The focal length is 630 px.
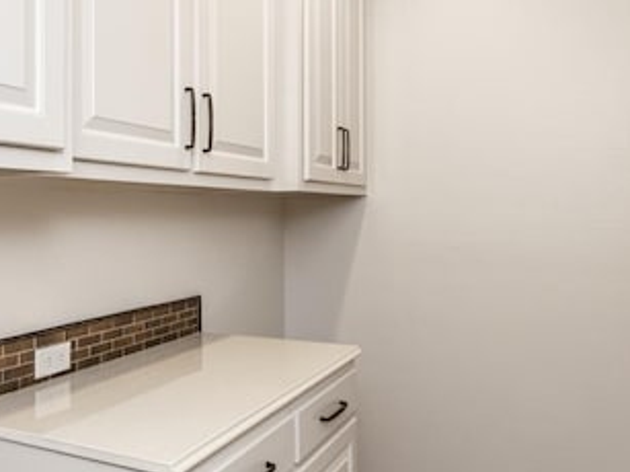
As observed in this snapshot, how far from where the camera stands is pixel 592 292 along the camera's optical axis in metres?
2.38

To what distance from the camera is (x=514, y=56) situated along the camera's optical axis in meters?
2.42

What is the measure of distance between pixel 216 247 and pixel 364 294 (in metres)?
0.73

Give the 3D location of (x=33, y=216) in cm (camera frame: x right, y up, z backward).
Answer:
(-69, 5, -149)

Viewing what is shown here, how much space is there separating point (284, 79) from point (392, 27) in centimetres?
86

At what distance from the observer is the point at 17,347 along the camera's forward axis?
1414mm

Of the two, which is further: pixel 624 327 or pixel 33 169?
pixel 624 327

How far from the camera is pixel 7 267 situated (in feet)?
4.61

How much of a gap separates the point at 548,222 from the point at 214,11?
4.92 feet

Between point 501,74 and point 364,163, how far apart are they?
0.62m

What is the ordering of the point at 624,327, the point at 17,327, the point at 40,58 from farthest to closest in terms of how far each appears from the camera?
1. the point at 624,327
2. the point at 17,327
3. the point at 40,58

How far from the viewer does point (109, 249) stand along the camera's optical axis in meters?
1.74

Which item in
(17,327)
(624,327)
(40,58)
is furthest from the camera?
(624,327)

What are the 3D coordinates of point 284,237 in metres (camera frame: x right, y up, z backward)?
(-0.15, 0.00, -2.82)

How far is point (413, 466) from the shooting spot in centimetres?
267

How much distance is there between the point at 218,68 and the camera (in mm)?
1608

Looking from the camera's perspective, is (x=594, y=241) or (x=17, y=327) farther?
(x=594, y=241)

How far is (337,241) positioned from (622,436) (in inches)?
49.3

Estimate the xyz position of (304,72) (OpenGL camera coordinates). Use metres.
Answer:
(-0.04, 0.53, -1.98)

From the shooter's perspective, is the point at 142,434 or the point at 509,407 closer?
the point at 142,434

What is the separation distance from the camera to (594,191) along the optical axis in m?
2.35

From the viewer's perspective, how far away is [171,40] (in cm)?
142

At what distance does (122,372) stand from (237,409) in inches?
17.1
